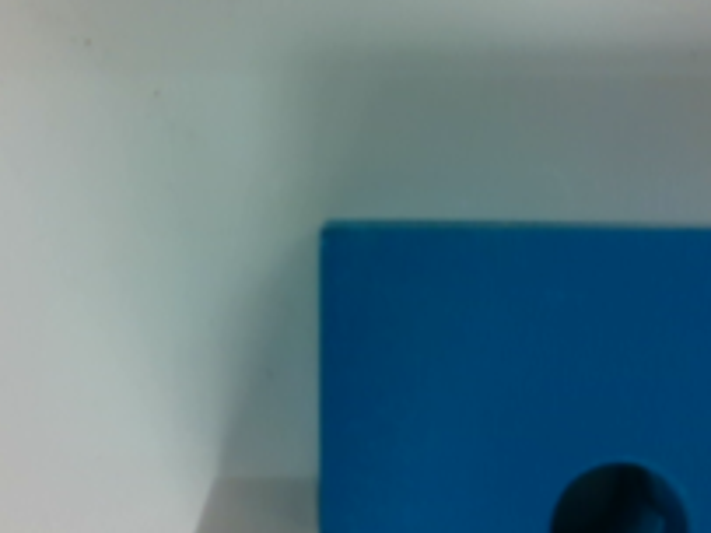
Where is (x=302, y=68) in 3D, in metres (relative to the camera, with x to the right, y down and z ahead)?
(-0.007, -0.028, 0.149)

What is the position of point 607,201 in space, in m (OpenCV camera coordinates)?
(0.035, -0.009, 0.152)

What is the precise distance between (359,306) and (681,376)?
3.7cm

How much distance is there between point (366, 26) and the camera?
0.15m

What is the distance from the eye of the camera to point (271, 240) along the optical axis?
150 mm

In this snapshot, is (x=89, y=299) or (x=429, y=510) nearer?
(x=429, y=510)

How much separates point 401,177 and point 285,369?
0.104 ft

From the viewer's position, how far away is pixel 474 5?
5.87 inches

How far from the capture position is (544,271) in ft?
0.40

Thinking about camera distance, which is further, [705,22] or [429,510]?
[705,22]

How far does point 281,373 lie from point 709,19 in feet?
0.25

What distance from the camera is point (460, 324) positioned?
120 mm

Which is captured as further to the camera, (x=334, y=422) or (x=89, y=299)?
(x=89, y=299)

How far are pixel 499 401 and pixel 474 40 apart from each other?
5.5 cm

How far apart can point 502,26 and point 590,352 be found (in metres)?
0.05

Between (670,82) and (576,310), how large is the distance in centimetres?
4.7

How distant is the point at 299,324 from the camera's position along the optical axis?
151 mm

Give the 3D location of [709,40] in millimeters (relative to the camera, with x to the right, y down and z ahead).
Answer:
(49, -32, 151)

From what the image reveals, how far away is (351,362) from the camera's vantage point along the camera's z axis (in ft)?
0.40

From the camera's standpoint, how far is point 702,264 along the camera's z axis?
0.398 ft

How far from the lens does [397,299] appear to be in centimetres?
12.0
